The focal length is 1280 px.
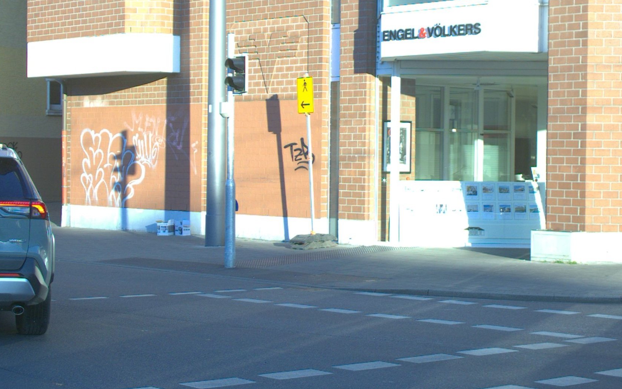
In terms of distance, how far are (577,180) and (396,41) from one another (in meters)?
3.92

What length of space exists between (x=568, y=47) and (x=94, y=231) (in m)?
11.1

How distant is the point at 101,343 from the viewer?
10.7m

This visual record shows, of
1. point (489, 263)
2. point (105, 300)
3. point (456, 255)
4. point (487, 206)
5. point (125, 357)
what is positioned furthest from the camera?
point (487, 206)

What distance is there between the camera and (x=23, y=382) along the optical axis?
28.1 feet

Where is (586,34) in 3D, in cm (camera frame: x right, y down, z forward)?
(414, -239, 1920)

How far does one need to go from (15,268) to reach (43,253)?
25cm

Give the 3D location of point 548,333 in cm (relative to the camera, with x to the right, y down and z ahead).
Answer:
(223, 129, 1199)

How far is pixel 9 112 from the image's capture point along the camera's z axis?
35.7m

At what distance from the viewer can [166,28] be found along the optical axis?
25.4 metres

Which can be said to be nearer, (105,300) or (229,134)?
(105,300)

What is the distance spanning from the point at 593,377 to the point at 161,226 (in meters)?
17.9

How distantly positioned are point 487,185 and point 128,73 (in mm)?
8819

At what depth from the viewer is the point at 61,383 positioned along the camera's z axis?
28.2ft

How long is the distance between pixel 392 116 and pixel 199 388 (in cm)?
1423

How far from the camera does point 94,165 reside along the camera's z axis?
2810 centimetres

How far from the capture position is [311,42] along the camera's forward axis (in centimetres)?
2329

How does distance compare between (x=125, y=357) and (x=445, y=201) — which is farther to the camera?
(x=445, y=201)

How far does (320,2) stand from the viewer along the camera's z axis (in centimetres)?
2314

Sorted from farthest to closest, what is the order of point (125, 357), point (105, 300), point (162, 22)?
point (162, 22)
point (105, 300)
point (125, 357)

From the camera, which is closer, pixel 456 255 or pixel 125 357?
pixel 125 357

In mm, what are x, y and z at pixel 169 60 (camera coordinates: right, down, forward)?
(-2825, -2652, 25451)

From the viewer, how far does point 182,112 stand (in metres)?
25.9
